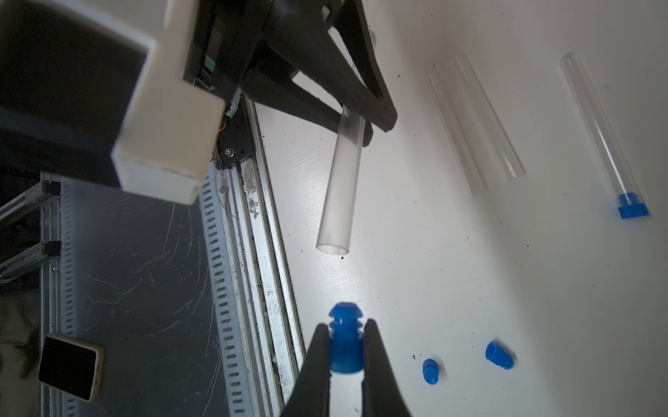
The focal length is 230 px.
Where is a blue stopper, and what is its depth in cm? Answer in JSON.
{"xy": [345, 346], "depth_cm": 8.6}
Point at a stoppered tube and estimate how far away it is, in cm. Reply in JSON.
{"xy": [601, 132], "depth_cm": 22.6}
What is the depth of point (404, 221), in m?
0.275
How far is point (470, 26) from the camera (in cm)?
27.5
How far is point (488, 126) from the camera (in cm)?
25.7
